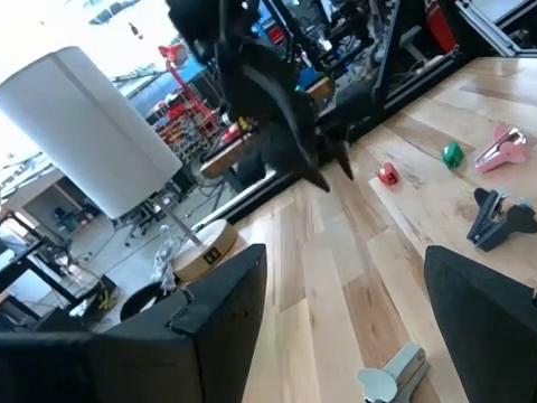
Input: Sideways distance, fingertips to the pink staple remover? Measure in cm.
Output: 18.9 cm to the right
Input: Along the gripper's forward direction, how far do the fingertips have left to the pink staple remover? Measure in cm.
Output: 28.0 cm
